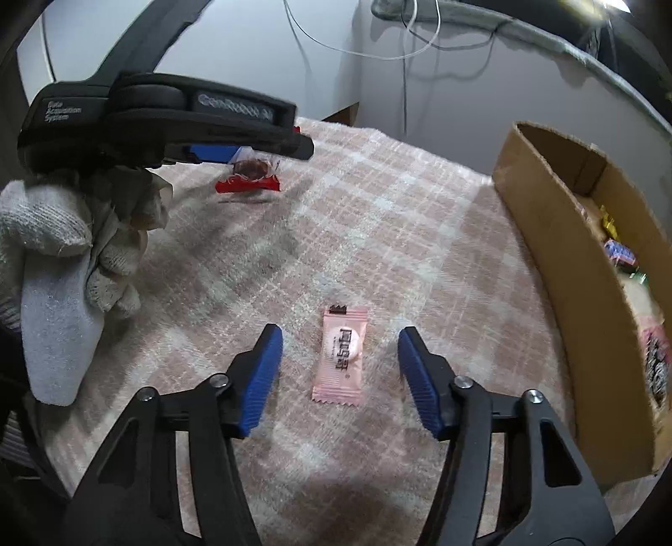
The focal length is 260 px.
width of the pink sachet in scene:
2 cm
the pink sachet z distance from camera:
12 cm
